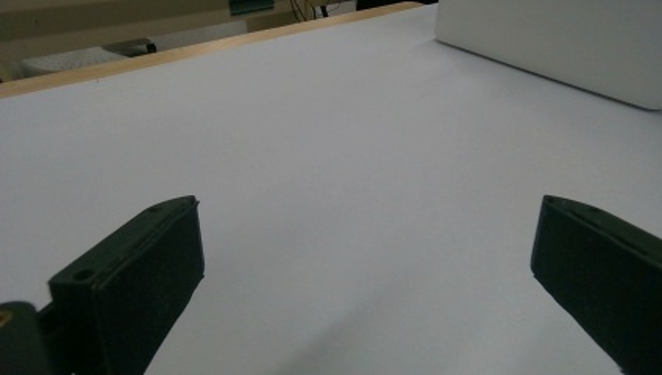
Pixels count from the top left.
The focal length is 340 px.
The scene depth at the surface at <601, 197> is 23cm.
The white tray at <562, 39> lies at a distance from the surface at <580, 183> of about 19cm.
The distance from the camera to the white tray at <562, 39> is 34cm.
The Euclidean distance from the surface at <572, 267> to the surface at <175, 160> measures 24cm.
